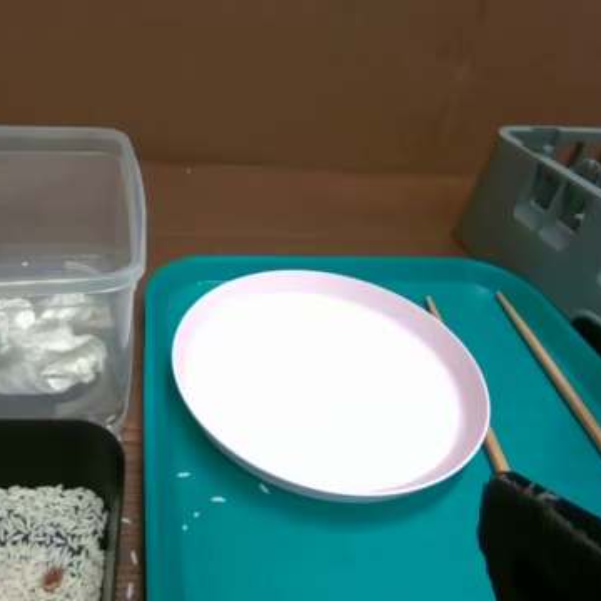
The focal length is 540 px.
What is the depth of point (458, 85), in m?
0.581
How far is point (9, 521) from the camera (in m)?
0.245
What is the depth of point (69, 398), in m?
0.285
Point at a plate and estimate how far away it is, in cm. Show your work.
Location: (331, 383)
Edges: (172, 347), (486, 425)
Size in the image = √((486 − 172)² + (425 − 347)²) = 324 px
Physical size ≈ 18.2 cm
Distance from the camera = focal length × physical size / size in the image = 540 × 18.2 / 324 = 30.3 cm
